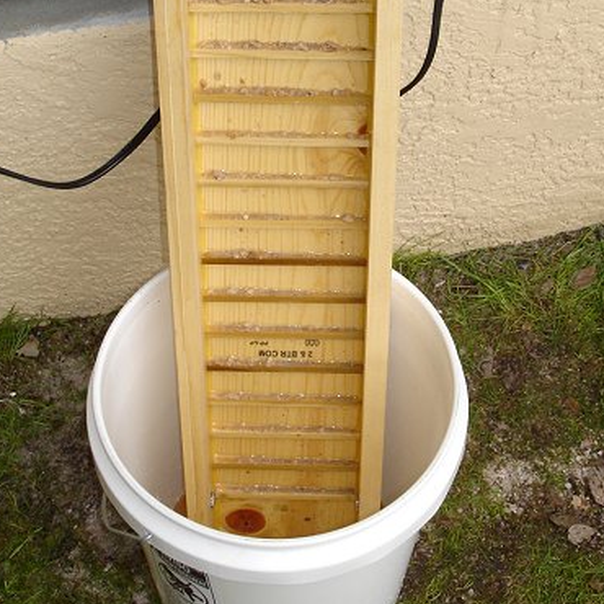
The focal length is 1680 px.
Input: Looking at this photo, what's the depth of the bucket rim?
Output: 134 cm
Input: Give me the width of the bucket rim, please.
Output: 28 cm
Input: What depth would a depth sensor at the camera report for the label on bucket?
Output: 147 cm
